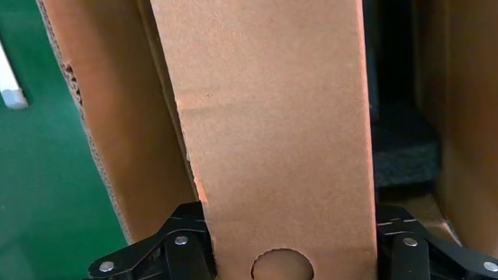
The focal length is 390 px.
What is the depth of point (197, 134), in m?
0.117
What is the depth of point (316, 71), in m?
0.108
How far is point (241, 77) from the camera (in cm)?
11.0
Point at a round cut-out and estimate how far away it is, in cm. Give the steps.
Pixel: (283, 273)
Endpoints: (250, 273), (313, 273)
Size in the image = 313 - 250 = 63 px
True size ≈ 2.2 cm
Distance from the camera = focal length * true size / size in the image = 390 * 2.2 / 63 = 13.6 cm
